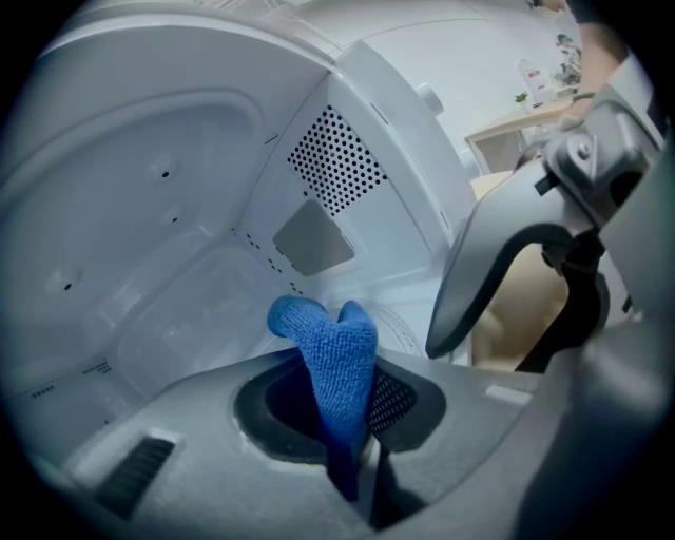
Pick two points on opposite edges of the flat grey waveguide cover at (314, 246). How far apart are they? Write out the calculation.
Physical span ~ 7.1 cm
Opposite edges: (291, 217), (332, 267)
Span in the image = sqrt((332 - 291)**2 + (267 - 217)**2) = 65 px
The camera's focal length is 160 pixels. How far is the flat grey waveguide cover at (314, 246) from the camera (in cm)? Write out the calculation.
Distance = focal length * physical span / span in the image = 160 * 7.1 / 65 = 17.5 cm
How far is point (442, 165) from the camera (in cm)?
10.1
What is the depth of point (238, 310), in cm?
23.5
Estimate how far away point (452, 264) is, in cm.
6.9
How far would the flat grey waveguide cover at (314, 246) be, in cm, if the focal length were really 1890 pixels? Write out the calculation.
Distance = focal length * physical span / span in the image = 1890 * 7.1 / 65 = 206.4 cm
